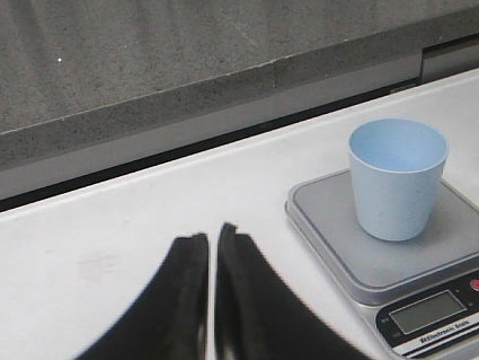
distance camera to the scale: 422 mm.
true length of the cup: 101 mm.
